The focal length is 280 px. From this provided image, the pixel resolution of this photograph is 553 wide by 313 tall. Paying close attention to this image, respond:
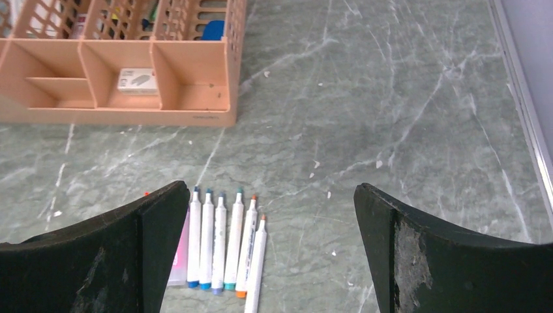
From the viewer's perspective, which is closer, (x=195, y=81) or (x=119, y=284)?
(x=119, y=284)

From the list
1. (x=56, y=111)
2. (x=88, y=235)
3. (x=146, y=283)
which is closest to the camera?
(x=88, y=235)

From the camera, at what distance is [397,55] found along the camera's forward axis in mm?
408

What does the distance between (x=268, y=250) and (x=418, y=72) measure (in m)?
0.318

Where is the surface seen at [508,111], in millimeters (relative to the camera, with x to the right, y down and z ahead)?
(308, -59, 378)

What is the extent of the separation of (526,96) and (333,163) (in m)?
0.289

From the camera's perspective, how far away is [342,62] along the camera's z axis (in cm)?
40.4

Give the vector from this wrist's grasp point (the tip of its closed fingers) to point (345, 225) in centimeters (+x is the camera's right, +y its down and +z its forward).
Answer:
(8.1, 6.4, 18.3)

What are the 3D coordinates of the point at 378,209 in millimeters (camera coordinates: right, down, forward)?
(39, 22, 113)

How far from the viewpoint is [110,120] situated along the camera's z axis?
0.362 m

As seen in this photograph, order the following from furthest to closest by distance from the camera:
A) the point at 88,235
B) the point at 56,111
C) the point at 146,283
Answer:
the point at 56,111 > the point at 146,283 > the point at 88,235

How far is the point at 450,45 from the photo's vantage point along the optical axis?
1.356ft

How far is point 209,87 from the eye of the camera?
38.8cm

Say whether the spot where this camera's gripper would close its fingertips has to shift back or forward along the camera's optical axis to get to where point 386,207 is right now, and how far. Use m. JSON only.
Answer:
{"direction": "back", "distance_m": 0.044}

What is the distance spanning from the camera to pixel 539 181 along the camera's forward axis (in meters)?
0.347

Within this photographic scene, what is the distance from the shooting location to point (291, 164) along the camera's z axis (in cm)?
35.6

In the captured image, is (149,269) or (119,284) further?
(149,269)

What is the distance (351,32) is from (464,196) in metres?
0.273

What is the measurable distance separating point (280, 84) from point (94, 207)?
282 mm

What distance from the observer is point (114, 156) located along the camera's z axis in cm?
36.1

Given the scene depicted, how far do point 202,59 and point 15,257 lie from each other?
0.315m

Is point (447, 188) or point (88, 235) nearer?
point (88, 235)

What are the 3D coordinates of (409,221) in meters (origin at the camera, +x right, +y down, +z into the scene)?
(0.041, 0.021, 0.089)

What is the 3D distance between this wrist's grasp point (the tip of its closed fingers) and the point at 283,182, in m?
0.200

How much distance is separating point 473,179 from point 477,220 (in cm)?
5.0

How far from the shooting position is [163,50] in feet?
1.050

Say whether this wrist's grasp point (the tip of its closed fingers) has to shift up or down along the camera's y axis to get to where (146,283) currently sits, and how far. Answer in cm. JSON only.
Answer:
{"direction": "down", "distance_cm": 2.9}
